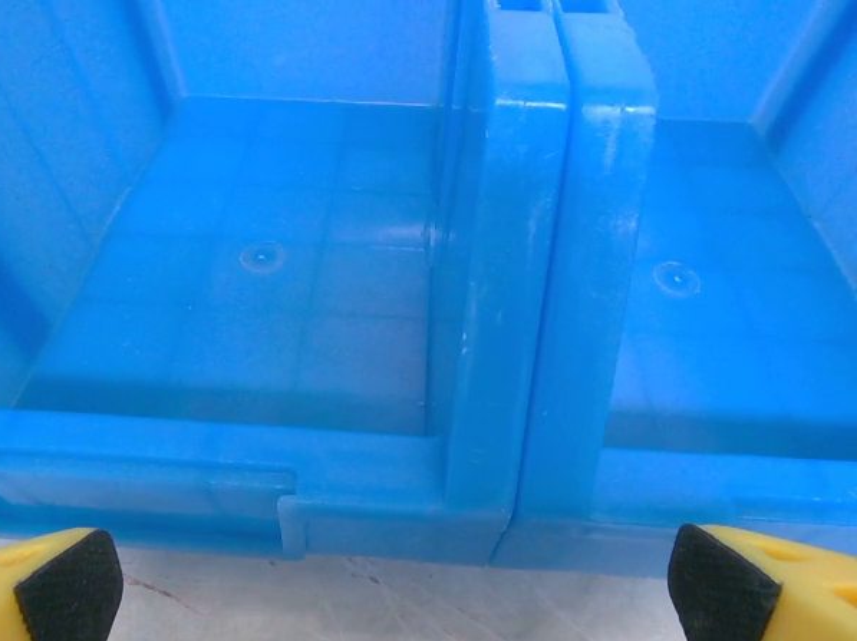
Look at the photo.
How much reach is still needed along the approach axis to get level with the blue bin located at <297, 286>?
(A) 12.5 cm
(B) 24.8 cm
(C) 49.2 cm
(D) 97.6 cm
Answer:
A
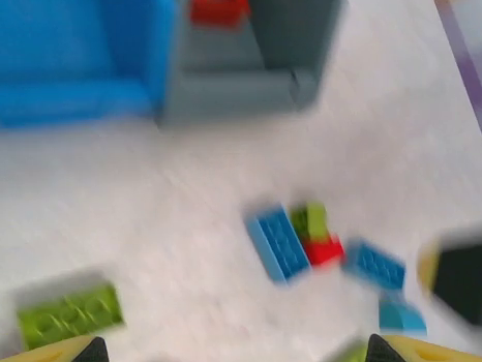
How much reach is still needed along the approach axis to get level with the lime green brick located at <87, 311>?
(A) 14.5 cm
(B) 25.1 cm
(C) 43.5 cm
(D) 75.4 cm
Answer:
A
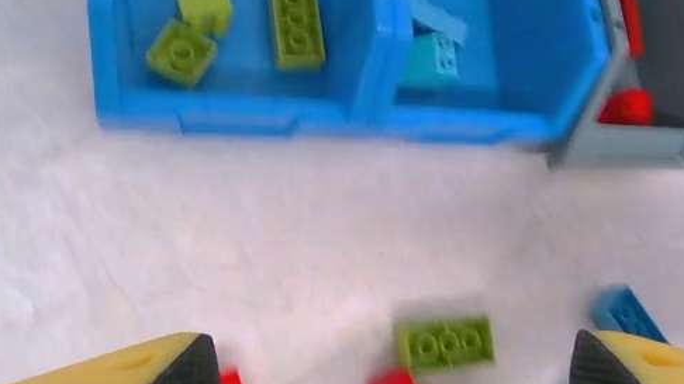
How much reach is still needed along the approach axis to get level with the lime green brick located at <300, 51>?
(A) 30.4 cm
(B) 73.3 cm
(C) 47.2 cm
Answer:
A
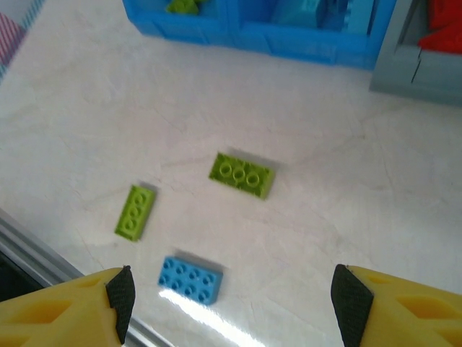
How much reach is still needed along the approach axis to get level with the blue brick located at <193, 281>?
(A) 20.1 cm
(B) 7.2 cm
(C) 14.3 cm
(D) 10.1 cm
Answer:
C
